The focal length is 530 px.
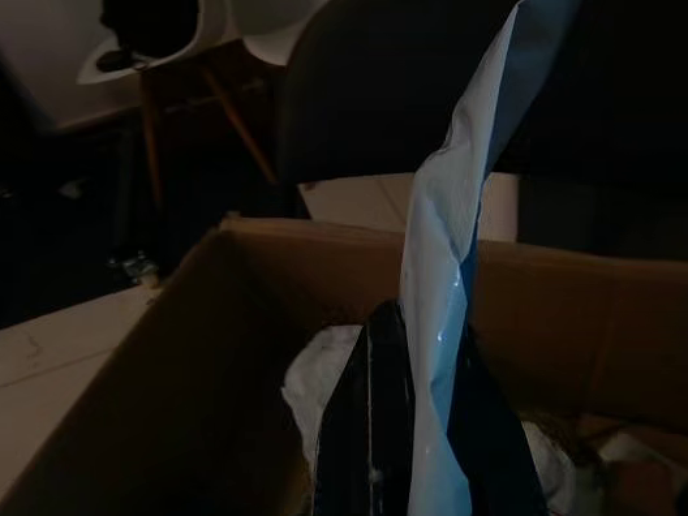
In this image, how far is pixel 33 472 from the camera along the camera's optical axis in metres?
0.330

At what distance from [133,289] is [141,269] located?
54 millimetres

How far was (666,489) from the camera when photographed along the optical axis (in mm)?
353

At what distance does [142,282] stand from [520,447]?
1.311 m

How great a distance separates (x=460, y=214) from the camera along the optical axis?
0.235 feet

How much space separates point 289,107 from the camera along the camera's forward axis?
1.656 feet

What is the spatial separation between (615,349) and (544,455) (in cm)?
9.4

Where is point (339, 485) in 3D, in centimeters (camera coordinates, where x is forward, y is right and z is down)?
(6.8, 0.0, 2.8)

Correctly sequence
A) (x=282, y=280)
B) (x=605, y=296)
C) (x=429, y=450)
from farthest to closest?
(x=282, y=280) → (x=605, y=296) → (x=429, y=450)

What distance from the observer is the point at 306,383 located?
36.1 cm

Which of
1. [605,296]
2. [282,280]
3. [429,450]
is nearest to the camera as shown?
[429,450]

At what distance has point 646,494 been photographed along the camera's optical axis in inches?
13.81

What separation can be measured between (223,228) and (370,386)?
39.3 cm

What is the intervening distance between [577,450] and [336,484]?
0.384 metres

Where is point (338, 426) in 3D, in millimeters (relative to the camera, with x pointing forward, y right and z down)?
(75, -1, 24)

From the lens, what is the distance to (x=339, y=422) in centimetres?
7.6

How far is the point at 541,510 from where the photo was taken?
63mm

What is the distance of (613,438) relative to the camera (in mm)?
422

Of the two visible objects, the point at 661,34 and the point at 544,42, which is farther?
the point at 661,34

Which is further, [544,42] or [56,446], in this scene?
[56,446]

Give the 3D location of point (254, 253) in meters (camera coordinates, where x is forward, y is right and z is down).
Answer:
(0.455, -0.075, -0.004)

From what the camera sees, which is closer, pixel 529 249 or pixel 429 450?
pixel 429 450
